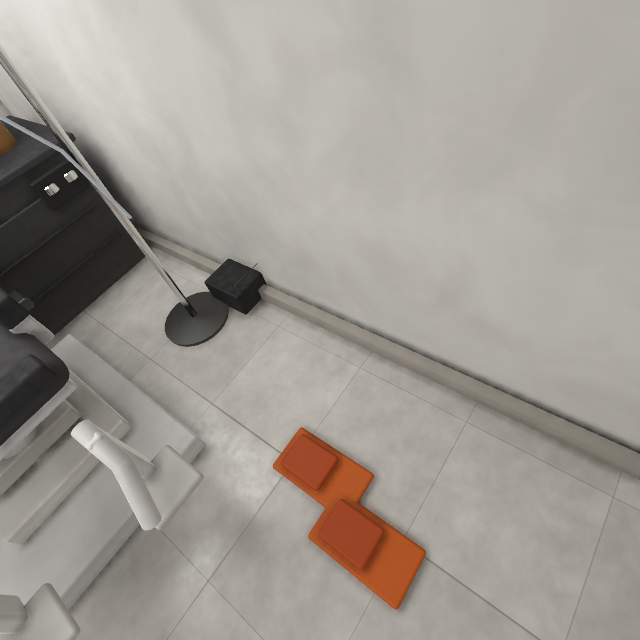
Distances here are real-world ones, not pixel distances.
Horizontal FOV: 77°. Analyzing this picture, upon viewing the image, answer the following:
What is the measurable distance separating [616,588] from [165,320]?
2650mm

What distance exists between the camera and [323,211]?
5.547 ft

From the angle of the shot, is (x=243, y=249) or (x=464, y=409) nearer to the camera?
(x=464, y=409)

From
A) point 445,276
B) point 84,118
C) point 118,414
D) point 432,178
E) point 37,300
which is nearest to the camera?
point 432,178

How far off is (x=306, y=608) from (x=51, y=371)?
132.3cm

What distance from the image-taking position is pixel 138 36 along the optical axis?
62.02 inches

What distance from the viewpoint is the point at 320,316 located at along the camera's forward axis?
2.344 m

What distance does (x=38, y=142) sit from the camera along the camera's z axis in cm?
245.3

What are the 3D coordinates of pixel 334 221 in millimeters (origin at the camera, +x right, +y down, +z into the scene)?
(61, -417, 1696)

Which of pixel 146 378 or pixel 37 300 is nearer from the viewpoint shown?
pixel 146 378

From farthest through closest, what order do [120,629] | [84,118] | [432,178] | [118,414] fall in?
1. [84,118]
2. [118,414]
3. [120,629]
4. [432,178]

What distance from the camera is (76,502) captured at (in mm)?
1930

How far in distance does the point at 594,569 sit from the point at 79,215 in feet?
10.685

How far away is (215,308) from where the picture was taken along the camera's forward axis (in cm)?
264.2

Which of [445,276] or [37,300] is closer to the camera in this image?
[445,276]

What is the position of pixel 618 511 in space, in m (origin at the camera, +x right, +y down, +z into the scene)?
(1.161, 0.745, 1.561)

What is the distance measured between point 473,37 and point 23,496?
2.488m

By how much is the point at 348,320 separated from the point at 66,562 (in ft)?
5.748

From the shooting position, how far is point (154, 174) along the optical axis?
2.426m

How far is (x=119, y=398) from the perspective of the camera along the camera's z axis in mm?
2254

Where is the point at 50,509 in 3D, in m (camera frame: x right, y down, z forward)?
(-1.277, 0.898, 1.900)

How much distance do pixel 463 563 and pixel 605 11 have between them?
5.670 feet

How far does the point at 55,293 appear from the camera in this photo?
8.892ft
